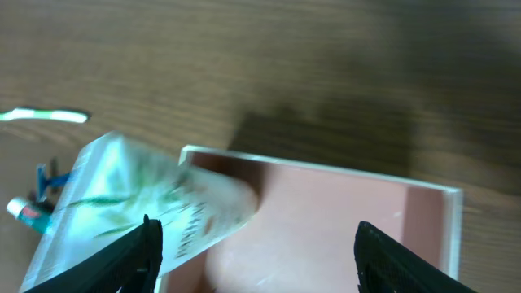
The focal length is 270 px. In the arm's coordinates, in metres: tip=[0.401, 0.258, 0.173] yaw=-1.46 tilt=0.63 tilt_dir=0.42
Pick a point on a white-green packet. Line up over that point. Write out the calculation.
White-green packet: at (129, 183)
Going straight down, the gripper lands at: (297, 208)
Gap right in the image ~ -0.043 m
Gap up in the image ~ 0.020 m
Image right, in the arm's axes = (cos(yaw), sin(yaw)) = (cos(-1.46), sin(-1.46)) = (0.111, -0.994)
Image up, in the arm's axes = (-sin(yaw), cos(yaw)) = (0.994, 0.111)
Move = gap right * image right + gap up * image up = -0.043 * (0.111, -0.994) + 0.020 * (0.994, 0.111) = (0.015, 0.045) m
Target = tip + move = (0.401, 0.258) + (0.015, 0.045) = (0.416, 0.303) m
Distance to move = sqrt(0.015**2 + 0.045**2) = 0.047 m
Lined up already (within 0.02 m)? 0.047 >= 0.02, so no
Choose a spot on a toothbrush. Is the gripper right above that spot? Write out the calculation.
Toothbrush: at (20, 113)
Going straight down, the gripper lands at: (297, 208)
Gap right in the image ~ -0.369 m
Gap up in the image ~ 0.119 m
Image right, in the arm's axes = (cos(yaw), sin(yaw)) = (cos(-1.46), sin(-1.46)) = (0.111, -0.994)
Image up, in the arm's axes = (-sin(yaw), cos(yaw)) = (0.994, 0.111)
Move = gap right * image right + gap up * image up = -0.369 * (0.111, -0.994) + 0.119 * (0.994, 0.111) = (0.077, 0.380) m
Target = tip + move = (0.401, 0.258) + (0.077, 0.380) = (0.478, 0.638) m
Distance to move = sqrt(0.077**2 + 0.380**2) = 0.388 m
Lined up (within 0.02 m)? 0.388 >= 0.02, so no
